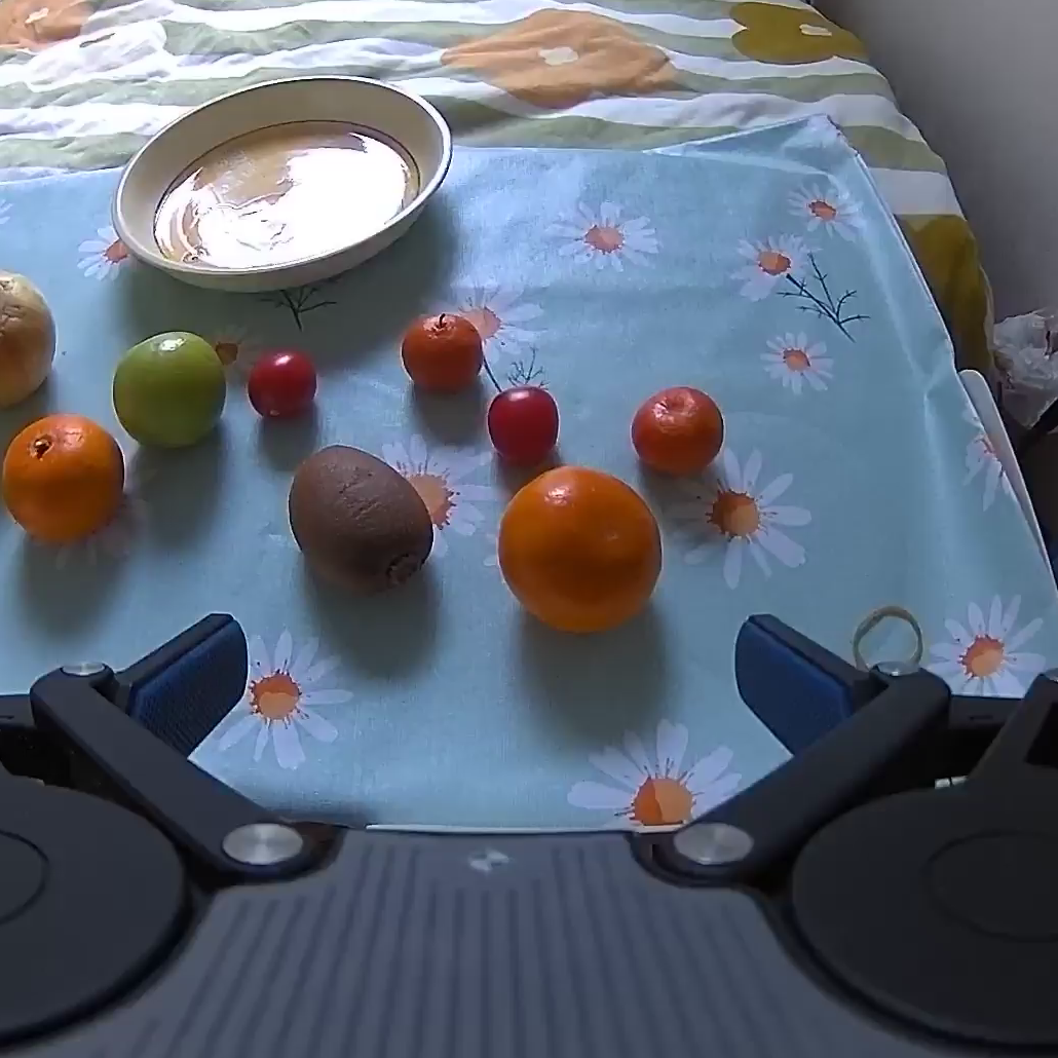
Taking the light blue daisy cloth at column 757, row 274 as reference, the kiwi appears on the left side in the photo.
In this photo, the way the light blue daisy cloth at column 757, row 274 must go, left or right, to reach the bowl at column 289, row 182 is left.
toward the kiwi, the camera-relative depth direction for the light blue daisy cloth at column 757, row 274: closer
